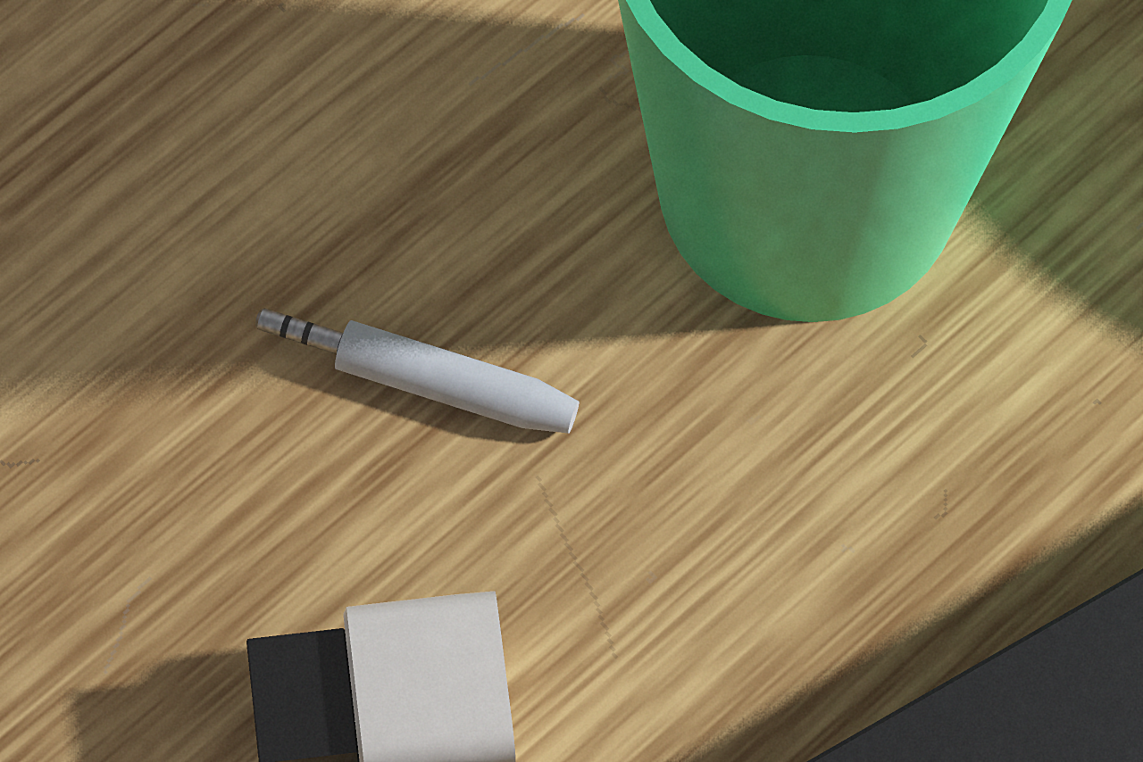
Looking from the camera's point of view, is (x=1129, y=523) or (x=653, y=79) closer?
(x=653, y=79)

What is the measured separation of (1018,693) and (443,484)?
0.10 metres

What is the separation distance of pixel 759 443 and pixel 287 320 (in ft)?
0.25

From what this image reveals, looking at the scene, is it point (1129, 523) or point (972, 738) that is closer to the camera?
point (972, 738)

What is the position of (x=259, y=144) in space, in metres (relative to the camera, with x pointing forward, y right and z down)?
(0.717, -0.049, -0.037)

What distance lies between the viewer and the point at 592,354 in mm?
704

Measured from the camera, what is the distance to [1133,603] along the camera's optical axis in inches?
25.97

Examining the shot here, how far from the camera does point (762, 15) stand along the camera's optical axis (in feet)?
2.32

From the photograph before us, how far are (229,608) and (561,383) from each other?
2.45 inches

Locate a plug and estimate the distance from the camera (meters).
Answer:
[387,686], 0.663 meters

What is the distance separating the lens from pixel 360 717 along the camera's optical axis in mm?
661

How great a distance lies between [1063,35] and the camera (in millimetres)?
726

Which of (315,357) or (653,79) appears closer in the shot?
(653,79)

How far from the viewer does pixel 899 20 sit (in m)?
0.70

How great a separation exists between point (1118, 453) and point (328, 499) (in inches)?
4.78

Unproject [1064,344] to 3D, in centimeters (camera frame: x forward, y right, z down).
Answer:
(70.5, 7.6, -0.6)

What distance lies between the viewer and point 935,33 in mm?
698

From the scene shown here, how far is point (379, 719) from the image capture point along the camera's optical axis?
66.1 cm
